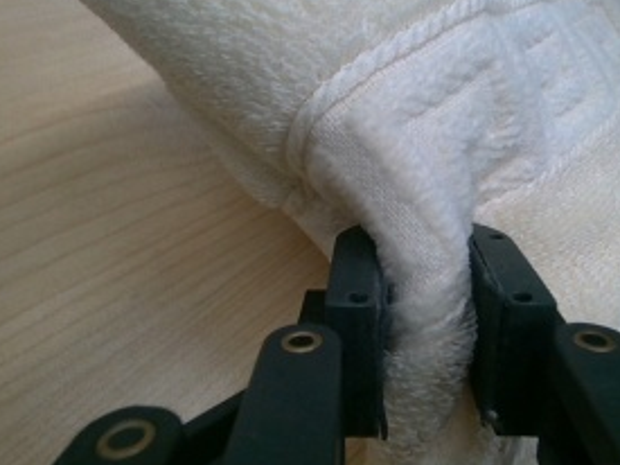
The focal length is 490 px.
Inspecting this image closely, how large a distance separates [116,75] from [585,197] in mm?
176

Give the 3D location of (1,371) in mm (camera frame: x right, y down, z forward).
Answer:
(-79, 36, 137)

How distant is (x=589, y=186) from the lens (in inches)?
4.81

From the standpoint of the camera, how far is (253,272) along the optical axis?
0.164 meters

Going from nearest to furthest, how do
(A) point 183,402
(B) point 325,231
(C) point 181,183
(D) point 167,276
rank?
(B) point 325,231
(A) point 183,402
(D) point 167,276
(C) point 181,183

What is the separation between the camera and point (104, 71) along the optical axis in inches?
7.98

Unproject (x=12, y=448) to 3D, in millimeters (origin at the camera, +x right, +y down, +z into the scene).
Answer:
(-72, 52, 127)

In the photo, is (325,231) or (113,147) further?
(113,147)

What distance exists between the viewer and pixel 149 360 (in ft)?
0.471

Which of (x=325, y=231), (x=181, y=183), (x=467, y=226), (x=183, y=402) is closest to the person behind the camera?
(x=467, y=226)

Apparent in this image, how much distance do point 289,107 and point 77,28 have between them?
0.549ft

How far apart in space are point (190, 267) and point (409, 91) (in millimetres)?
100

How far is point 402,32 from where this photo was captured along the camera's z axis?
3.47 inches

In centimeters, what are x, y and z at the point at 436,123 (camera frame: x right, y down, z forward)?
(2.4, -2.1, 9.0)

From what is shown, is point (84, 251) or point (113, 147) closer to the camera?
point (84, 251)

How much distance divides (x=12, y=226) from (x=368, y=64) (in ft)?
0.420

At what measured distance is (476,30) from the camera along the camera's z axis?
0.095 metres

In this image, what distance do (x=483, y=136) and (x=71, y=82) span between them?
16.3 centimetres

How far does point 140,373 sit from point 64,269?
0.041 m

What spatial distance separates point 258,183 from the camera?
11.4 cm

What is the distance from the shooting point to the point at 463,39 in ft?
0.305

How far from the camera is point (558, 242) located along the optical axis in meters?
0.111

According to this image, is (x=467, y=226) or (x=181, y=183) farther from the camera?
(x=181, y=183)
